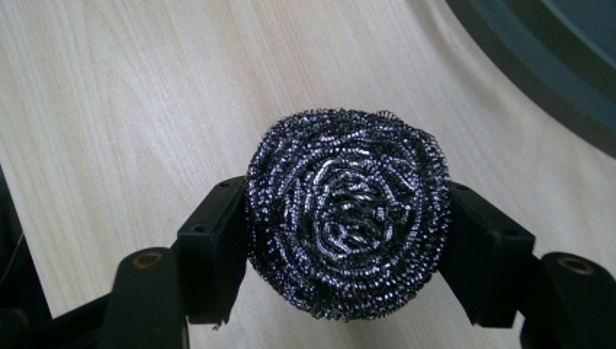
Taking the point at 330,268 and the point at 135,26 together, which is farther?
the point at 135,26

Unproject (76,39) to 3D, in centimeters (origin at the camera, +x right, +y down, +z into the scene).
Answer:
(-11.7, -6.8, 15.9)

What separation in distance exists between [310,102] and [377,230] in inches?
3.54

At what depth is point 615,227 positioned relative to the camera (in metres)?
0.143

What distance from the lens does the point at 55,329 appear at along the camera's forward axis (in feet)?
0.194

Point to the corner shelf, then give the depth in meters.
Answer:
[542, 69], 0.132 meters

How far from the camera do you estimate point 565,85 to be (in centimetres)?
13.0

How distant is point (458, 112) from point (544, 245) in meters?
0.072

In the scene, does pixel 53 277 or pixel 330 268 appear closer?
pixel 330 268

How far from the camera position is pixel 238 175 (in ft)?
0.497

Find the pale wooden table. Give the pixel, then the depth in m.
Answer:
(131,87), 0.156 m

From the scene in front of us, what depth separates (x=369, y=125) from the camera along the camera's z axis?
79 millimetres

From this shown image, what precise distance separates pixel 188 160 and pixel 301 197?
3.70 inches

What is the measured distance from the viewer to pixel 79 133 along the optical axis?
6.13 inches

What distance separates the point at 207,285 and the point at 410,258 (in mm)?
49

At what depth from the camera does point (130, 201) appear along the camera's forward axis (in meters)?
0.153

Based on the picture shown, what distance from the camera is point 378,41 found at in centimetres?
15.3

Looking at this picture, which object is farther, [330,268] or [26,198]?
[26,198]

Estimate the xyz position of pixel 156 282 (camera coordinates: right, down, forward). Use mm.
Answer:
(-29, 21, 60)
